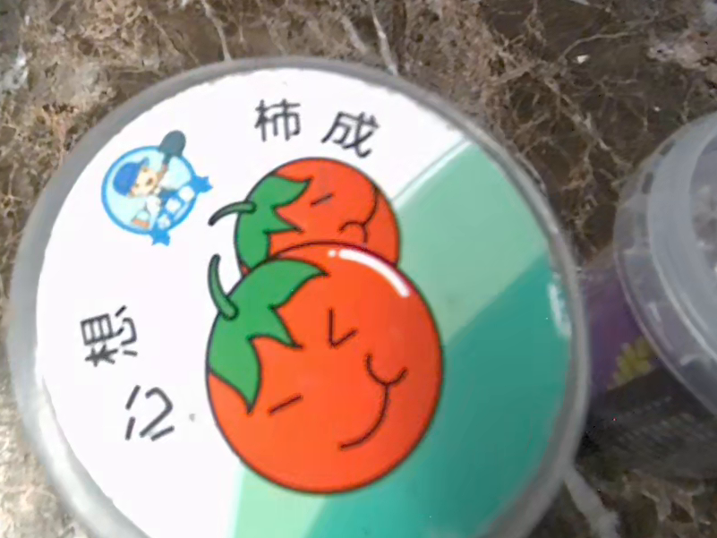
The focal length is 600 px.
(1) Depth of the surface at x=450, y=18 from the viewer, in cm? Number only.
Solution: 23.7
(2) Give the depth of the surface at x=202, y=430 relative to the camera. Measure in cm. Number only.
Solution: 7.6
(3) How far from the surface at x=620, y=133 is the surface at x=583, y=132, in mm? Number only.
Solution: 11
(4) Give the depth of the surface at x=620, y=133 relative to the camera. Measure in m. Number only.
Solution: 0.226
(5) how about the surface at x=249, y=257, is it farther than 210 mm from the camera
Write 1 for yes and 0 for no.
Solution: 0
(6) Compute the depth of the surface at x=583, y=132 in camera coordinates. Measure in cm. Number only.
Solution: 22.3
